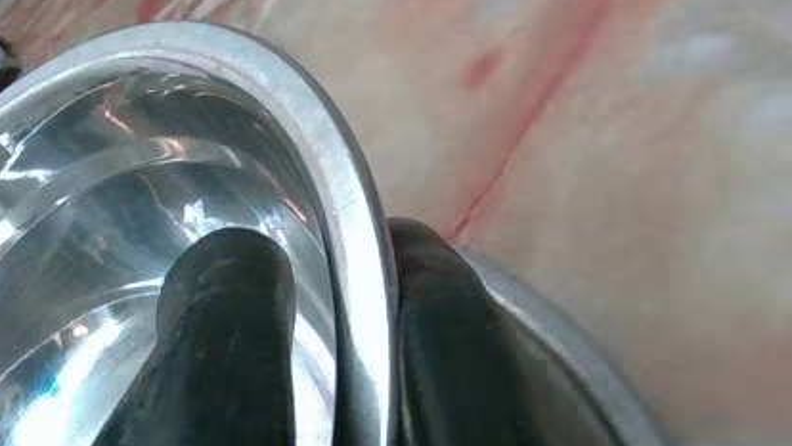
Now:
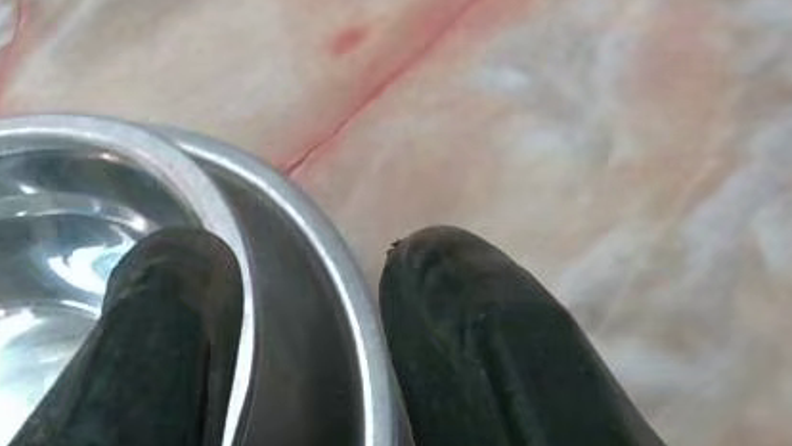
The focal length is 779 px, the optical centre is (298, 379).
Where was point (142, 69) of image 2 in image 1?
hidden
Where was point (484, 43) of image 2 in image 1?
[653, 16]
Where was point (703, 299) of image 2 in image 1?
out of view
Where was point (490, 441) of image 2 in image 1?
on the gripper
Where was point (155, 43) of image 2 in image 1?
hidden
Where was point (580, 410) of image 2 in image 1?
on the gripper
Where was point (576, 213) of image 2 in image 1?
out of view
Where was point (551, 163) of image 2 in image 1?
out of view
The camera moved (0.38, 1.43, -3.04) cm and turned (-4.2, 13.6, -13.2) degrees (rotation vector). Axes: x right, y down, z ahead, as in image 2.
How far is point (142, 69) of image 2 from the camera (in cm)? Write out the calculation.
Same point in image 1: hidden, so can't triangulate
Depth by eye ≈ 25.5 cm
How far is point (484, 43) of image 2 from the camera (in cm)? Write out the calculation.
Same point in image 1: (653, 16)
Lens distortion: small
Corrected for the turn = (653, 16) rotated by (4.2, -13.6, 13.2) degrees = (530, 46)
Shift in x = 530 - 484 = 46 px
Pixels from centre = 530 - 298 = 232 px
Depth = (focal length × move right - pixels from centre × move ahead) / shift = (779 × 0.38 - 232 × (-3.04)) / 46 = (296.02 - (-705.28)) / 46 = 1001.3 / 46 = 21.8 cm
